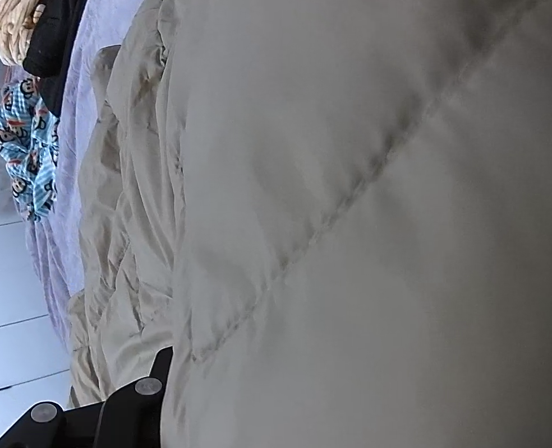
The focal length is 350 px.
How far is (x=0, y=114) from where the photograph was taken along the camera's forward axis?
0.711 m

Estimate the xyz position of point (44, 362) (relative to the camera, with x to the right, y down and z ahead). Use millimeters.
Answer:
(-1350, 823, 1581)

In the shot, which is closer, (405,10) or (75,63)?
(405,10)

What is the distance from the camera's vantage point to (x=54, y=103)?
22.67 inches

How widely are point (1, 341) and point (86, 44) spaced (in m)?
1.954

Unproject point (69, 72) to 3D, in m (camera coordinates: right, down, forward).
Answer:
(-0.374, -0.289, 0.514)

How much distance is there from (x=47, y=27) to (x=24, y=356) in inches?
73.65

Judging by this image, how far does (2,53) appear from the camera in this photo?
29.71 inches

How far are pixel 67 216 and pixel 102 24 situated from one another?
1.454ft

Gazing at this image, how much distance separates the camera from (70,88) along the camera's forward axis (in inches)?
20.62

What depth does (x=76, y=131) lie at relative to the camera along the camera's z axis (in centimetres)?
55.3

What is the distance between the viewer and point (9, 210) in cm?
194.1

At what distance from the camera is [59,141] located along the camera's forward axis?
0.601m

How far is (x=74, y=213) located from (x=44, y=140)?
0.785ft

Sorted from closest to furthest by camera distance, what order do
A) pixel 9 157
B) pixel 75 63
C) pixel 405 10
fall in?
pixel 405 10 → pixel 75 63 → pixel 9 157

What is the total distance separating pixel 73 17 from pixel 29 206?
611 mm

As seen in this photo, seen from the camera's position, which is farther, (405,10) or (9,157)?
(9,157)

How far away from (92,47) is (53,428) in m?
0.543

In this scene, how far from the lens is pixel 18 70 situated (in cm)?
101.5

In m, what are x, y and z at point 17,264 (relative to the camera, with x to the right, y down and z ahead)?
(-1.728, 0.268, 1.833)

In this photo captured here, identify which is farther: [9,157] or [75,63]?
[9,157]

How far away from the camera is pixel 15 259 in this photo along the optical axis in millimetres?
1848

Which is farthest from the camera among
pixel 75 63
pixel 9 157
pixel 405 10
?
pixel 9 157
